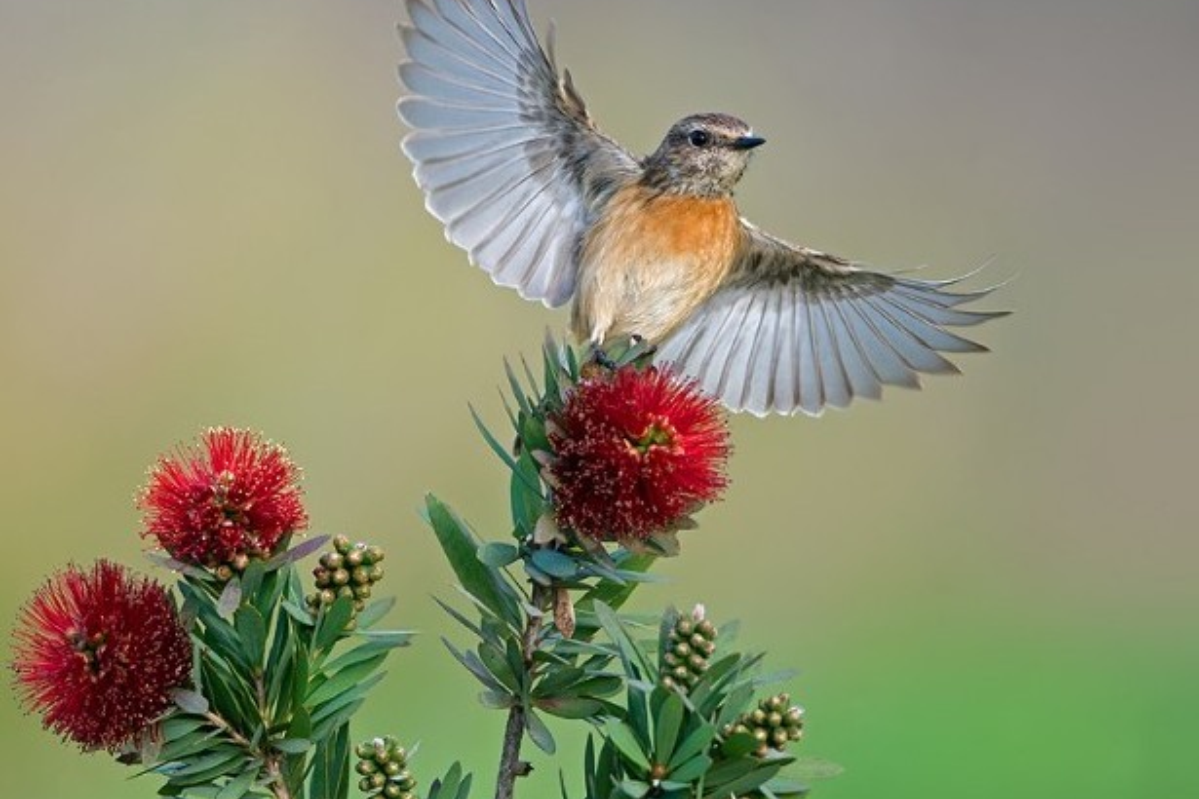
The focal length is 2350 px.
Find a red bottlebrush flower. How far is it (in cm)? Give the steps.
Position in the image: (100, 655)
Opposite edges: (86, 749), (112, 562)
Apparent span = √((112 − 86)² + (749 − 562)²) = 189 px
Real span ≈ 4.5 cm
Depth = focal length × real span / apparent span = 2350 × 4.5 / 189 = 56.0 cm
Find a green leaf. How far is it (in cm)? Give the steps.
Position in the image: (472, 564)
Opposite edges: (425, 495), (519, 628)
Apparent span = √((519 − 425)² + (628 − 495)²) = 163 px
Real span ≈ 4.2 cm
Depth = focal length × real span / apparent span = 2350 × 4.2 / 163 = 60.6 cm
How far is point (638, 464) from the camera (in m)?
0.580
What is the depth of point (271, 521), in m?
0.578
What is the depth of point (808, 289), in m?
0.867
